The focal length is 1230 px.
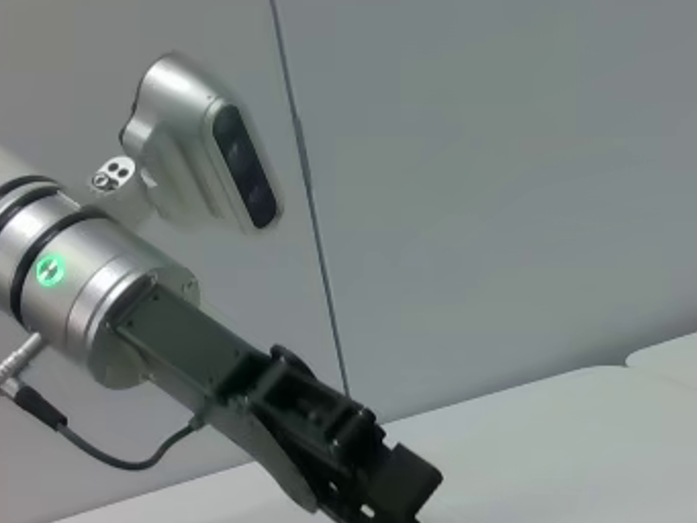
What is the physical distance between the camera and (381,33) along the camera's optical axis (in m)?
0.860

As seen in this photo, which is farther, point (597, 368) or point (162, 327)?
point (597, 368)

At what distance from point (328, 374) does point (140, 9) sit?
281 millimetres

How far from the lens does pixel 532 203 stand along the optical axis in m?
0.919

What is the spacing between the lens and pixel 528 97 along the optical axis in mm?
907

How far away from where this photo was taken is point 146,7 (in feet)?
2.618

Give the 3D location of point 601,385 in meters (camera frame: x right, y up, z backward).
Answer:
(0.181, -0.089, -0.879)

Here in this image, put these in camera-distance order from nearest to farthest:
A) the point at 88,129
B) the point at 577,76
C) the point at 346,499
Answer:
the point at 346,499 → the point at 88,129 → the point at 577,76

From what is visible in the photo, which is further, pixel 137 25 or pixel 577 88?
pixel 577 88

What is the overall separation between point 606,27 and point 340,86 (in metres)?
0.219

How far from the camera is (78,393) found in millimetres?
819

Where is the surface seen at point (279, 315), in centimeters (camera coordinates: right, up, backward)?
(-4.8, -3.7, -85.9)

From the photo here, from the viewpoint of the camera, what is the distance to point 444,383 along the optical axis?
0.910 metres

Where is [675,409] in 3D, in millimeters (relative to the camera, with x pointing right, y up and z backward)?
(213, -96, -798)

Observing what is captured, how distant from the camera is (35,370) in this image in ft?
2.647

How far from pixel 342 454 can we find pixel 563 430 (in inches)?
14.15

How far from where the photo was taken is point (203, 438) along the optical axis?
0.849 metres

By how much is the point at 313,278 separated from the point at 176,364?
37.9 cm

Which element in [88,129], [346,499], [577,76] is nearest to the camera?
[346,499]

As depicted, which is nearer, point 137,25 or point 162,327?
point 162,327

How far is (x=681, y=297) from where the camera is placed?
0.977 m

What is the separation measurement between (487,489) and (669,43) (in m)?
0.409

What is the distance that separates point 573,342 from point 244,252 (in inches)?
10.73
